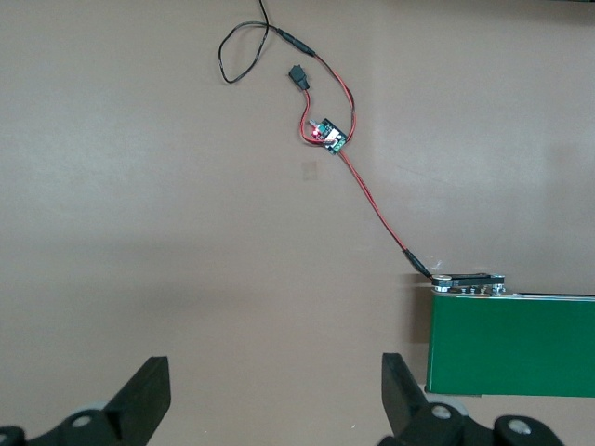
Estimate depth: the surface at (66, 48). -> roughly 54.9 centimeters
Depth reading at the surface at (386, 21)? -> roughly 55.2 centimeters
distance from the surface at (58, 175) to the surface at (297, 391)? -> roughly 52.3 centimeters
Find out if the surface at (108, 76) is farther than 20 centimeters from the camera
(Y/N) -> Y
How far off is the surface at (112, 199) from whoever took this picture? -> roughly 57.1 centimeters
